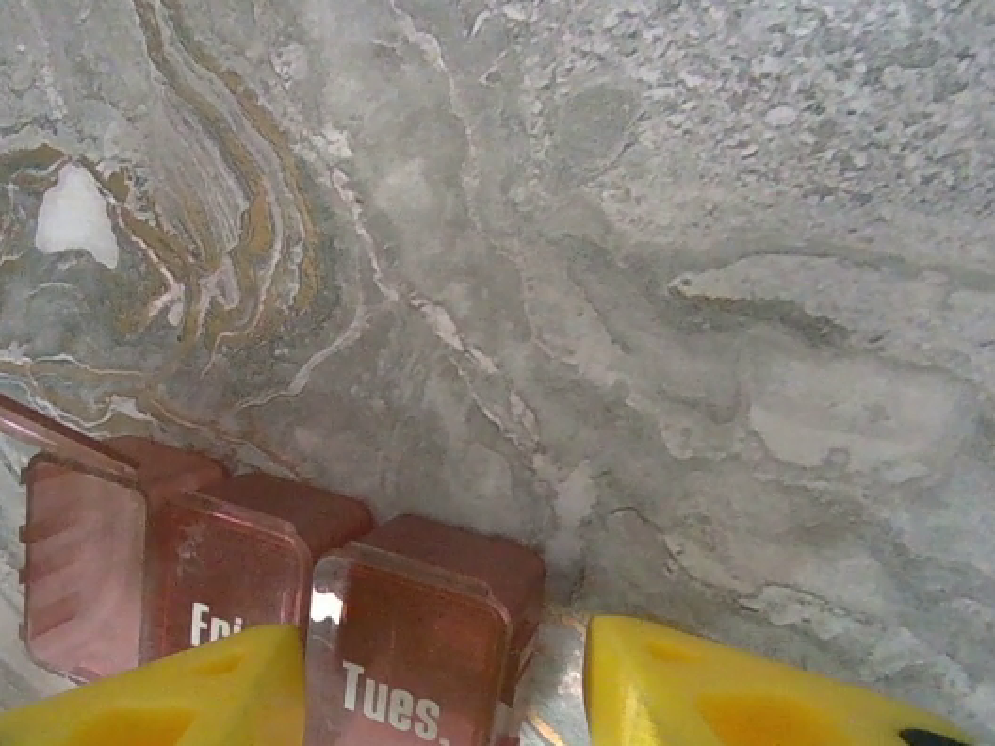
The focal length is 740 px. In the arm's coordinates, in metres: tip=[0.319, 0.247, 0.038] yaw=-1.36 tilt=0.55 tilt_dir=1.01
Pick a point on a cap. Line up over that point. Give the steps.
Cap: at (426, 607)
Going straight down, the gripper lands at: (444, 656)
Offset right in the image ≈ -0.002 m
Offset up in the image ≈ 0.006 m
Image right, in the arm's axes = (cos(yaw), sin(yaw)) = (cos(-1.36), sin(-1.36)) = (0.209, -0.978)
Image up, in the arm's axes = (-sin(yaw), cos(yaw)) = (0.978, 0.209)
Move = offset right × image right + offset up × image up = -0.002 × (0.209, -0.978) + 0.006 × (0.978, 0.209) = (0.005, 0.003) m
New position = tip + move = (0.319, 0.247) + (0.005, 0.003) = (0.324, 0.250) m
Distance to move = √(0.005² + 0.003²) = 0.006 m
Already lined up (within 0.02 m)? 0.006 < 0.02, so yes
